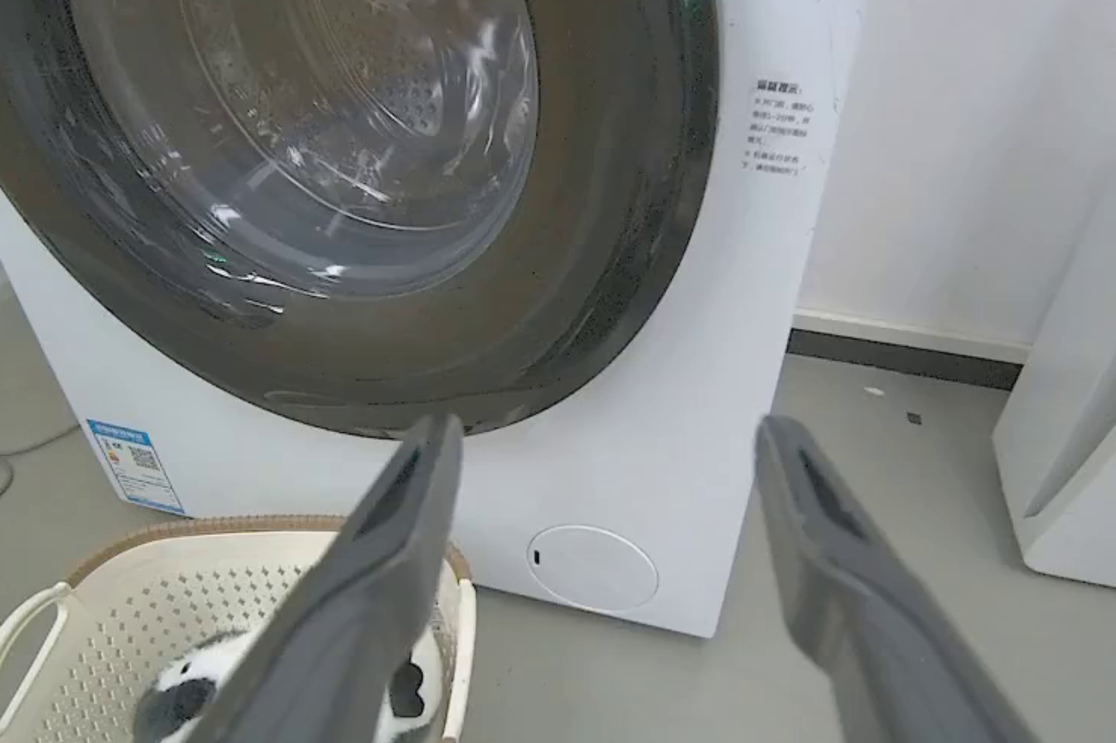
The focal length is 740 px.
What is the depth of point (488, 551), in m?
0.640
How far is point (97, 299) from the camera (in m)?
0.526
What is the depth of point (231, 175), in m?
0.524
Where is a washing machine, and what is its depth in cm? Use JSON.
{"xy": [391, 112], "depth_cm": 46.8}
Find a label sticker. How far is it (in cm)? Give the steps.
Pixel: (781, 109)
Edges: (772, 174), (787, 80)
Size in the image = √((787 - 772)² + (174 - 80)²) = 95 px
Actual size ≈ 4.6 cm
Depth = focal length · actual size / size in the image = 740 · 4.6 / 95 = 35.8 cm
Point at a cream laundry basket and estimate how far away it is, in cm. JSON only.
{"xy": [191, 580], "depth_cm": 58.6}
